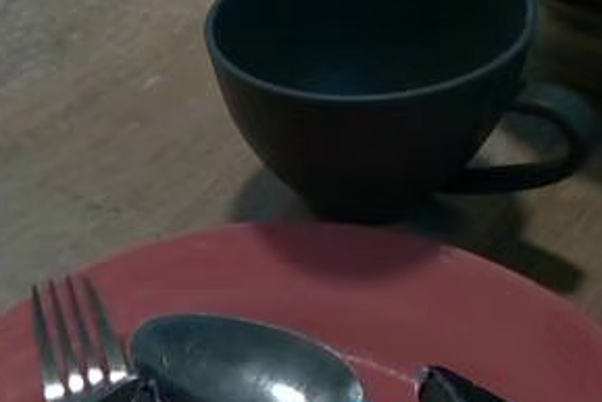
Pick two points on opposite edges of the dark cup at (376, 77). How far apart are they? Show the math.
Real size: about 8.5 cm
Opposite edges: (230, 109), (527, 45)
Apparent size = sqrt((527 - 230)^2 + (109 - 45)^2) = 304 px
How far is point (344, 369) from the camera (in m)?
0.23
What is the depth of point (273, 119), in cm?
24.1
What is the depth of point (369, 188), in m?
0.25
